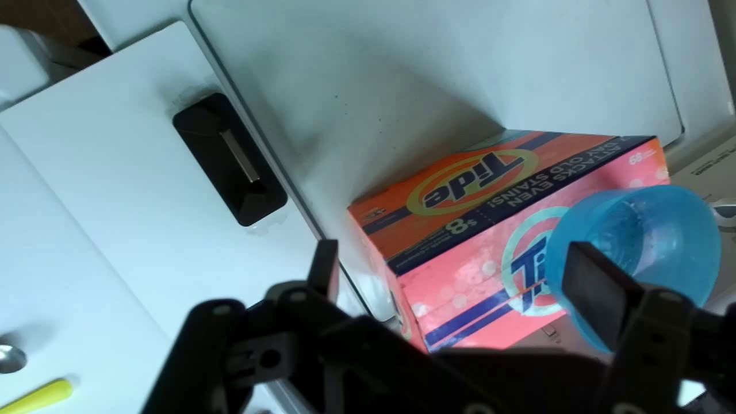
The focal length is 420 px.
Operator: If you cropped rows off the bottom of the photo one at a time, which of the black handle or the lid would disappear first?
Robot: the black handle
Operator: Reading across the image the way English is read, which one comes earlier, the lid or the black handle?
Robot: the black handle
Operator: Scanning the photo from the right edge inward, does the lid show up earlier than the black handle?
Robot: yes
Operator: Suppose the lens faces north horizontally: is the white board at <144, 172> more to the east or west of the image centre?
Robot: west
